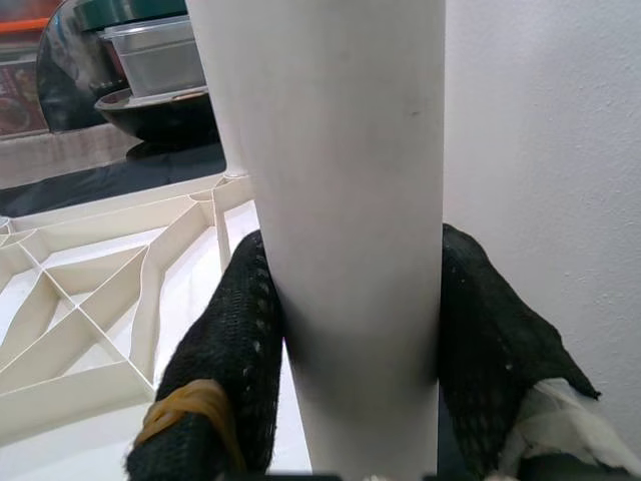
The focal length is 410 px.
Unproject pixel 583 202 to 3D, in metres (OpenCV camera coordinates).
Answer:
(0.154, -0.021, 0.237)

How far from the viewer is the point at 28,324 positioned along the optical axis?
1.181ft

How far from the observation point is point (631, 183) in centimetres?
20.8

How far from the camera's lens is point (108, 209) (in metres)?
0.506

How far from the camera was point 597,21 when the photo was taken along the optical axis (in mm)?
201

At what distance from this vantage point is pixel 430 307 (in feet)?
0.234

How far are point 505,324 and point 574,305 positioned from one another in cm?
24.8

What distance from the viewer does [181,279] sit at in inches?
15.22

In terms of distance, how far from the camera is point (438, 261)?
0.070m

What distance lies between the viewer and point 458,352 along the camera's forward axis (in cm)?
7.1

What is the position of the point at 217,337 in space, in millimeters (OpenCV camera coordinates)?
(-15, 15, 60)

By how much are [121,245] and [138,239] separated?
0.021 meters

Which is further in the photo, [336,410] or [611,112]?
[611,112]

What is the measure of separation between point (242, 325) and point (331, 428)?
1.45 inches

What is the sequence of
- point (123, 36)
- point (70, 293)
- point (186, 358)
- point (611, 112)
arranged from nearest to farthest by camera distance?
point (186, 358), point (611, 112), point (70, 293), point (123, 36)

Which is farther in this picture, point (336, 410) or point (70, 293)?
point (70, 293)

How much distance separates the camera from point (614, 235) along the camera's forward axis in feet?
0.739

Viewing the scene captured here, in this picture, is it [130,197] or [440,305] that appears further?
[130,197]

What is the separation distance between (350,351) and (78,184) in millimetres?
809

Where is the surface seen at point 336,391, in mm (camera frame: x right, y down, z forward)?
(3, 29, 77)

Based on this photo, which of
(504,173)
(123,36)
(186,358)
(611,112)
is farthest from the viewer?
(123,36)

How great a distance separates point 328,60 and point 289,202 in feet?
0.069

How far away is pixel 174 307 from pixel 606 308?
1.037 ft
